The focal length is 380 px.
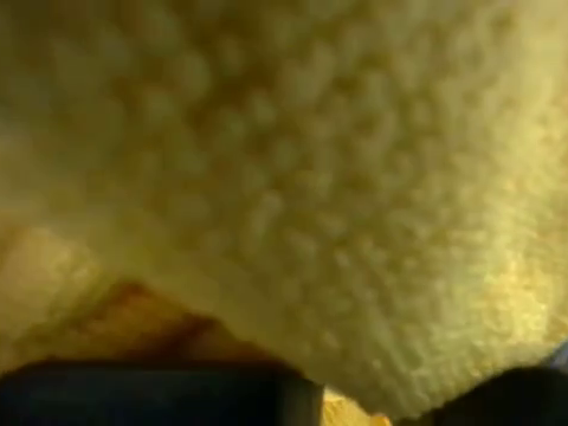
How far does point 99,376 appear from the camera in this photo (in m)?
0.04

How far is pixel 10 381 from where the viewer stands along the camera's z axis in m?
0.04

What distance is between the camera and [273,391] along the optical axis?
3.6 cm

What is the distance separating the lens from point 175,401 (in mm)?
37

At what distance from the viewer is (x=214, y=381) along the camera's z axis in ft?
0.12

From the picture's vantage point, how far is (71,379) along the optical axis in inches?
1.45
